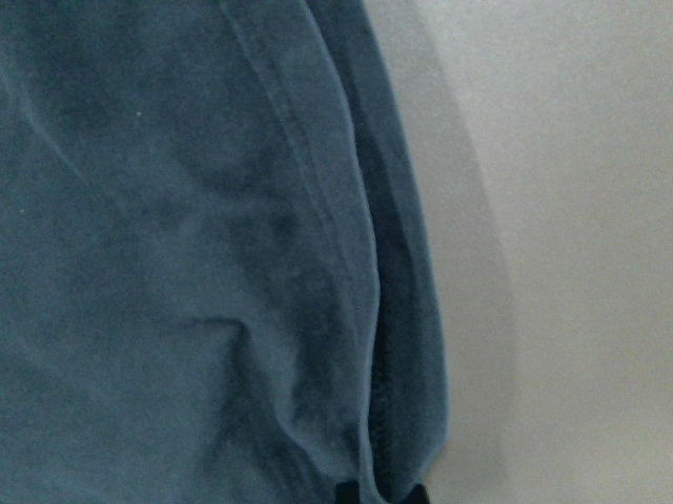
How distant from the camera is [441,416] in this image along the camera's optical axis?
0.461 ft

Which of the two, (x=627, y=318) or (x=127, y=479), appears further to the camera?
(x=127, y=479)

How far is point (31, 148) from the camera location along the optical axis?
0.509 ft

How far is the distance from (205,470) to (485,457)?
0.086 metres

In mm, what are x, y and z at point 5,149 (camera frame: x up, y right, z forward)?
(33, -109, 159)

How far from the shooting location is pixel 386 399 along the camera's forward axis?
0.139 m

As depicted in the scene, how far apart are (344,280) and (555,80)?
3.06 inches

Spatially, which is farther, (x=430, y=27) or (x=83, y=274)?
(x=83, y=274)

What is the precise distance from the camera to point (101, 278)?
6.14 inches

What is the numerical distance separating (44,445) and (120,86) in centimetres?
12.1

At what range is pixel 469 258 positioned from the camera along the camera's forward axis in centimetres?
13.8

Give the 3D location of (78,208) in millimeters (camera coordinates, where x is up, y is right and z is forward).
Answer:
(13, -82, 154)

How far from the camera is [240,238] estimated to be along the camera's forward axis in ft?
0.466

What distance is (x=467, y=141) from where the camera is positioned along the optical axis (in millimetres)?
134

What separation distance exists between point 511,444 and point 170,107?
0.141 m

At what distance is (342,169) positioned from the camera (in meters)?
0.133

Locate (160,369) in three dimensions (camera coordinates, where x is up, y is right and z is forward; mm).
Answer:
(-37, -55, 151)

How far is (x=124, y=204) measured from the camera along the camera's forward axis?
149 mm

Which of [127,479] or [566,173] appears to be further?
[127,479]

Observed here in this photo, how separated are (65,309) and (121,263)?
2.6 centimetres

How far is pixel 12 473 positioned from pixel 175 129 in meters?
0.133
